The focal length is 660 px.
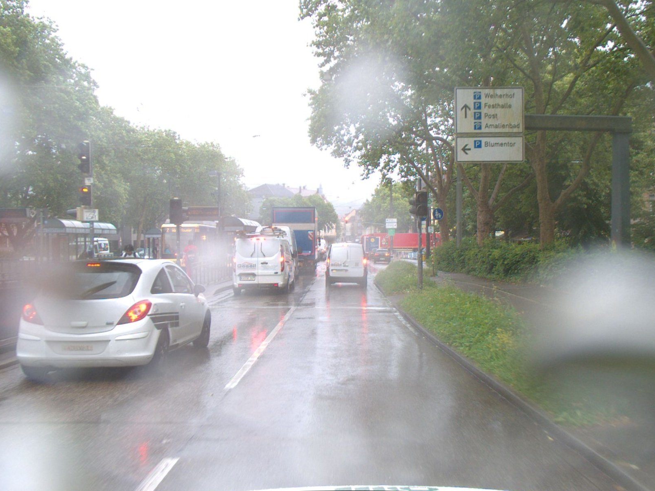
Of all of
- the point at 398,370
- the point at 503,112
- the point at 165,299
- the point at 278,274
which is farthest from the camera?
the point at 278,274

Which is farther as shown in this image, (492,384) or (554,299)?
(554,299)

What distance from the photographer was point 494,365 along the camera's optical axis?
8.44 meters

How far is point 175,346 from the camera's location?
28.4 ft

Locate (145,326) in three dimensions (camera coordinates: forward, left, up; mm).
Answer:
(7786, 2118, -899)

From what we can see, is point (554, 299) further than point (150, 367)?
Yes

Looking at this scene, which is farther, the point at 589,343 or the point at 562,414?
the point at 589,343

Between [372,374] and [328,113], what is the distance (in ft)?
94.1

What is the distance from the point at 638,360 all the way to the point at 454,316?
3.93 metres

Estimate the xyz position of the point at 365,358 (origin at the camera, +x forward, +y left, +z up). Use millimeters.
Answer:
(10256, -589, -1673)

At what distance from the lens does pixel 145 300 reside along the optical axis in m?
7.94

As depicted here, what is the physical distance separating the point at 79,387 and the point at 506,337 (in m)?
5.79

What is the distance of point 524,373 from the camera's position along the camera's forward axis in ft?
24.6

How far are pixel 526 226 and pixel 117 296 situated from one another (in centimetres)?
1214

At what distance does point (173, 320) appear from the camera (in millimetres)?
8515

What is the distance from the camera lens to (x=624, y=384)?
23.5ft

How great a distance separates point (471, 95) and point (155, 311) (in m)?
11.8

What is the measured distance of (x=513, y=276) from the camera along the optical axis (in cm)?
2648

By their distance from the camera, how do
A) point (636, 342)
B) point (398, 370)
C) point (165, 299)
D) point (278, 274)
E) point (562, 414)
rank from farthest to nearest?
1. point (278, 274)
2. point (636, 342)
3. point (398, 370)
4. point (165, 299)
5. point (562, 414)

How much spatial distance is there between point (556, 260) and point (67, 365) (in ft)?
56.2

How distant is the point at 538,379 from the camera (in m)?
7.14

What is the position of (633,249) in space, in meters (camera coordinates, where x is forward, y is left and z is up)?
(14.69, -6.91, -0.08)

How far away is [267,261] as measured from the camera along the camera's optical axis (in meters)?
22.8
